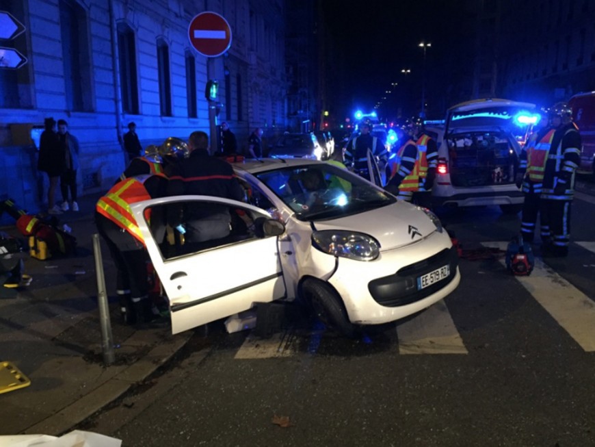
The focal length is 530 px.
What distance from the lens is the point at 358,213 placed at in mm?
4992

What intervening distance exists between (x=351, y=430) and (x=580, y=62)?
43.0m

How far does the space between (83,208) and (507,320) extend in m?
9.16

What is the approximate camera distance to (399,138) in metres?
13.0

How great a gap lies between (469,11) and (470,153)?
67.0m

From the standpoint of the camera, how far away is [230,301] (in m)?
4.57

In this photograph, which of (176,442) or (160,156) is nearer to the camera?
(176,442)

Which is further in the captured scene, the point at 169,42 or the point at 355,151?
the point at 169,42

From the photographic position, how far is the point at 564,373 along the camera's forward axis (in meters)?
3.84

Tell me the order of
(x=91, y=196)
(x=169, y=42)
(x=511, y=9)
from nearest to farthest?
(x=91, y=196) < (x=169, y=42) < (x=511, y=9)

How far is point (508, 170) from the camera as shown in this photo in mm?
9500

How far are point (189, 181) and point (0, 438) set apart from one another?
9.63 ft

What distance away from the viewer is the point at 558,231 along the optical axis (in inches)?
272

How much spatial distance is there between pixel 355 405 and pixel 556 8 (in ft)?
161

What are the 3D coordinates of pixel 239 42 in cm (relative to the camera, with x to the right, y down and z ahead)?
(-320, -991, 2891)

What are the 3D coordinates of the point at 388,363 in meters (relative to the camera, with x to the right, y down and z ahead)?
(0.71, 1.09, 4.15)

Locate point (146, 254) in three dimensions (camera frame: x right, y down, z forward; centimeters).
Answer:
(-141, 29, 495)

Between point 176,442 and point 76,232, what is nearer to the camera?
point 176,442

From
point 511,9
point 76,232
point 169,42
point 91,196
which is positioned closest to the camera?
point 76,232

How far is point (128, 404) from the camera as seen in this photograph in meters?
3.77

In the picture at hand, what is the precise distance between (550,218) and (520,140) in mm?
5369

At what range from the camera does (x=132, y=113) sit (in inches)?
627

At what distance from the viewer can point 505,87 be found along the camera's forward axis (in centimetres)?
5838
